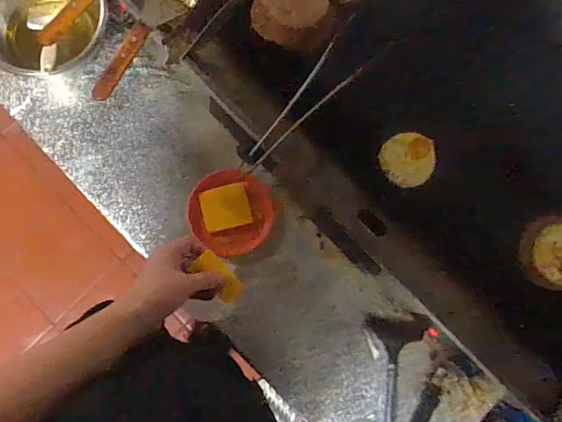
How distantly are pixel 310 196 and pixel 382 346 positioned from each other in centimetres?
29.1

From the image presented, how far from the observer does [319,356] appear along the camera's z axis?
0.838 metres

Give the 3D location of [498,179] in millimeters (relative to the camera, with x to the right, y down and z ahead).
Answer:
(269, -40, 623)

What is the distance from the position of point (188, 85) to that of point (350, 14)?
29.9 cm

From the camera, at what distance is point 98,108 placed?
80.1cm

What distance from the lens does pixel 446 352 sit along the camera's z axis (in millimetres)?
839

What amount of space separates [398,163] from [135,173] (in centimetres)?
43.9

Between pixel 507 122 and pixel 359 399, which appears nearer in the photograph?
pixel 507 122

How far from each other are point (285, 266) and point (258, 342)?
0.475 feet

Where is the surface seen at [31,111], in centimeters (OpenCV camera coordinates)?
(-44.4, -17.8, 79.0)

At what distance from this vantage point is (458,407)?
2.797ft

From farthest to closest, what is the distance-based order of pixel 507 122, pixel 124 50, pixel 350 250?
pixel 350 250 > pixel 124 50 > pixel 507 122

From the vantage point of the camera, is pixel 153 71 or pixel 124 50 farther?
pixel 153 71

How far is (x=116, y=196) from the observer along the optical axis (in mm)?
796

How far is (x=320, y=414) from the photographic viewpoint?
0.825 meters

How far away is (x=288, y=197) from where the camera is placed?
838 millimetres

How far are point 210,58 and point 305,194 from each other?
0.909ft

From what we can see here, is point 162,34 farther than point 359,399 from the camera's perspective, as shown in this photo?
No

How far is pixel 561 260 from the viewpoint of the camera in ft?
2.225

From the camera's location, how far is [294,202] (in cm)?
83.5

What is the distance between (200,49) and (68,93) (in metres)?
0.275

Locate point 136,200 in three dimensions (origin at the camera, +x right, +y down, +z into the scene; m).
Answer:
(-0.257, -0.018, 0.803)

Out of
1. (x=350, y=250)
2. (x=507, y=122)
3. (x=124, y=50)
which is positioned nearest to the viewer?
(x=507, y=122)
